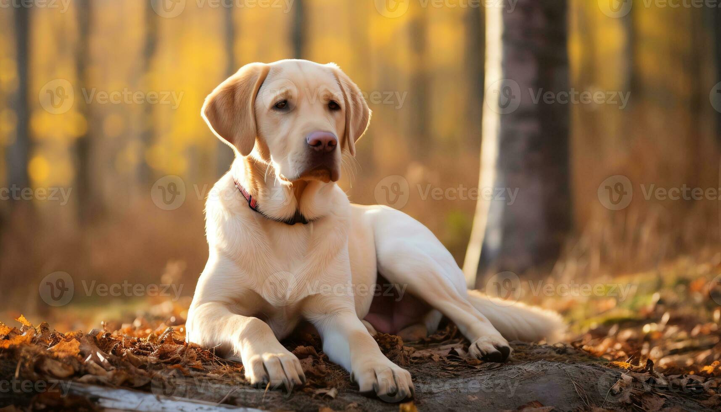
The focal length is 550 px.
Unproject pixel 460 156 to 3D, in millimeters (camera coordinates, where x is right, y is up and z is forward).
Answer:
(1845, 922, 10094)

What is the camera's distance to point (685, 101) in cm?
1392

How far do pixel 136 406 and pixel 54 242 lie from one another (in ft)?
26.7

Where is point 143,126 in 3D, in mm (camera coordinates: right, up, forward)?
(-7763, 2841, 19547)

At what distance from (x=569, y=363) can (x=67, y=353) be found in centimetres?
238

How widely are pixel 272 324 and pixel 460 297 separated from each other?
1228 mm

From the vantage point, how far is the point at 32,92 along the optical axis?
1241 cm

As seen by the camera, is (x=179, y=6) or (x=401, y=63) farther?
(x=401, y=63)

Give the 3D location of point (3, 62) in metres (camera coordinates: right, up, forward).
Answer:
(-7.87, 3.17, 12.02)

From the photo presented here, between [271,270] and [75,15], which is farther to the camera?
[75,15]

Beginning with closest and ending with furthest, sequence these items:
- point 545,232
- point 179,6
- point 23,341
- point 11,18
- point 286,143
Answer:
1. point 23,341
2. point 286,143
3. point 545,232
4. point 11,18
5. point 179,6

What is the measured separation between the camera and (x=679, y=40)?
1778 cm

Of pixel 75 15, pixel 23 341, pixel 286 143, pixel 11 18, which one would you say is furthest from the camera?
pixel 75 15

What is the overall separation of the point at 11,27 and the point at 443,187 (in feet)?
30.7

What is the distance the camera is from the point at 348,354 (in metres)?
2.54

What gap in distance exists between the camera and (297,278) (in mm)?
2832

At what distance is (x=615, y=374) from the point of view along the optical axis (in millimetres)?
2650

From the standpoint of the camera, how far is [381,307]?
372cm

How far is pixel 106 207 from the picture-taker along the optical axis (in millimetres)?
12422

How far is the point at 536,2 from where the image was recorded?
575 cm

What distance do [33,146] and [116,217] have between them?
9.09 ft

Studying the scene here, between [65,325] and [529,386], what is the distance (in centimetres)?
503
